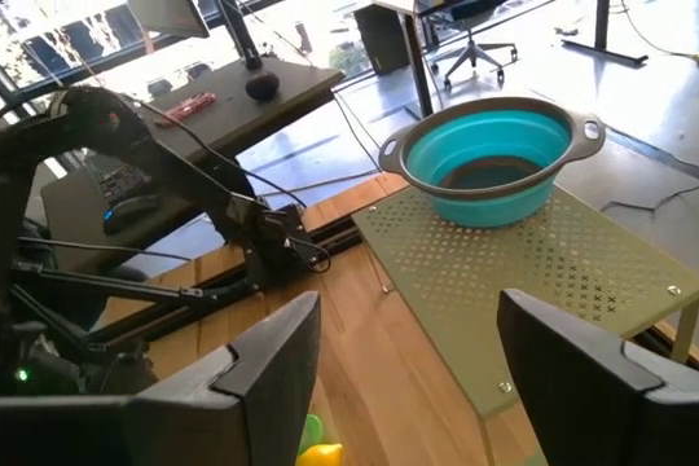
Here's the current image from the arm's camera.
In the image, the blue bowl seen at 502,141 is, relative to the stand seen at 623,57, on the left.
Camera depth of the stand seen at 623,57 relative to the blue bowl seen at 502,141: farther.
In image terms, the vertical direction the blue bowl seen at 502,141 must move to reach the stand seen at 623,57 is up.
